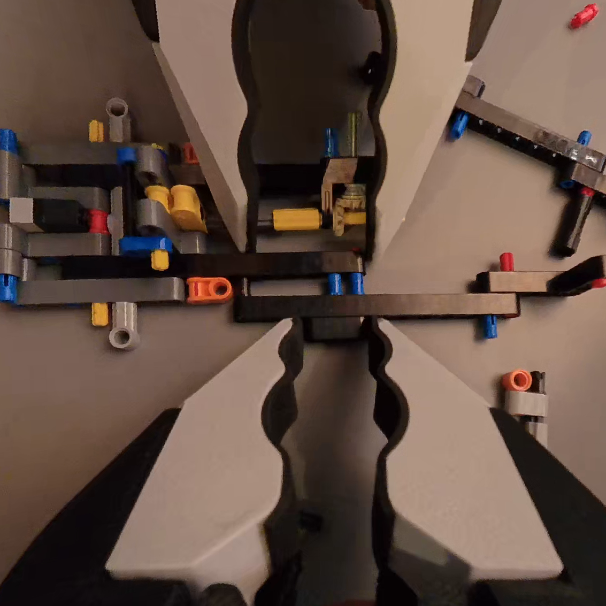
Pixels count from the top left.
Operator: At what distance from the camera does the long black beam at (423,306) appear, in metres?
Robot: Approx. 0.15 m.
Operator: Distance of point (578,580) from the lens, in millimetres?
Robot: Approx. 54 mm.
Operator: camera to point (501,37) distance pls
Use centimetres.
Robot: Approx. 19 cm.
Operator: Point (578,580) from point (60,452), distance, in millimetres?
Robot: Approx. 150 mm.
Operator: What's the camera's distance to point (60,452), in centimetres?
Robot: Approx. 14 cm.
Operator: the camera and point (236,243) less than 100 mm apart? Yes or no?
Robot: No.
